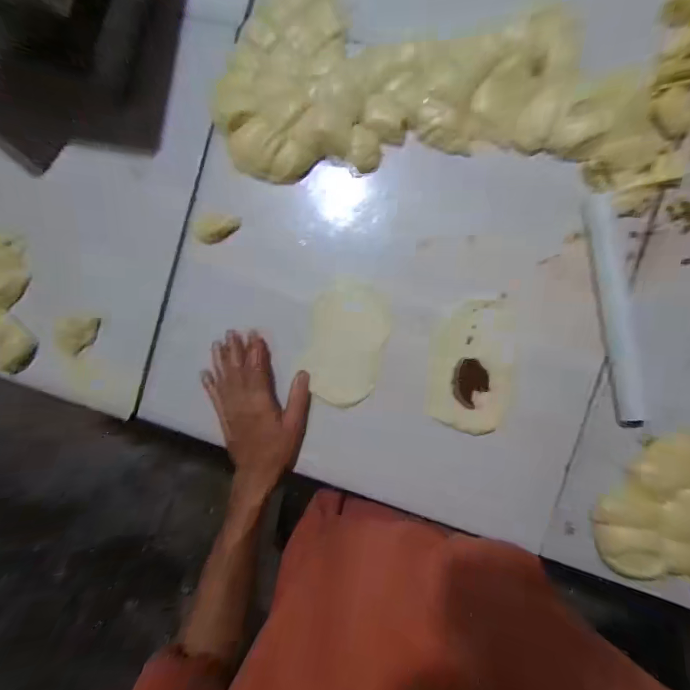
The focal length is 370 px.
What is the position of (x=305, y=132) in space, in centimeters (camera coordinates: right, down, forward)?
(-4.4, -23.6, 40.9)

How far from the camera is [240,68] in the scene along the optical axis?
0.426m

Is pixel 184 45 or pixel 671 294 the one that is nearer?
pixel 671 294

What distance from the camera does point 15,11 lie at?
299mm

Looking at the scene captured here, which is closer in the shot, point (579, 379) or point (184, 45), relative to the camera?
point (579, 379)

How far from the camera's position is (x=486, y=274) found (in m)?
0.435

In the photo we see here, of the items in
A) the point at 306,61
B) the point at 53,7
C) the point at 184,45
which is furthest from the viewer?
the point at 184,45

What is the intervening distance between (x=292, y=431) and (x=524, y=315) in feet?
0.984

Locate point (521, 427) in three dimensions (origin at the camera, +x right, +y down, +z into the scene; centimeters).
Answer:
(20.5, 9.6, 42.8)

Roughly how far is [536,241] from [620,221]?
0.257ft

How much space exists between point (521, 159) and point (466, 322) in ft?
0.605

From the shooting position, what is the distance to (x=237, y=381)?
16.43 inches

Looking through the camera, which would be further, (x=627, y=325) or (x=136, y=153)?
(x=136, y=153)

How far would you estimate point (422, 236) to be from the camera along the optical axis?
439 millimetres

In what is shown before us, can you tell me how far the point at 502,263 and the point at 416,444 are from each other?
23.8cm

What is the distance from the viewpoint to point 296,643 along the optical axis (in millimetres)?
364

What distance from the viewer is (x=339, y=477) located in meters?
0.432

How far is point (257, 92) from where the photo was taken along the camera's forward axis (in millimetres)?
416

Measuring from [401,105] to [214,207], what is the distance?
24.2cm

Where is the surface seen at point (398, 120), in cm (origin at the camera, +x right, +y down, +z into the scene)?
(5.9, -24.8, 40.6)

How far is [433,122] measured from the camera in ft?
1.316

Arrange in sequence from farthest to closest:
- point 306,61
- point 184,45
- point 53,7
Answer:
point 184,45, point 306,61, point 53,7

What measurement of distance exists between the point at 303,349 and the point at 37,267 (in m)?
0.372
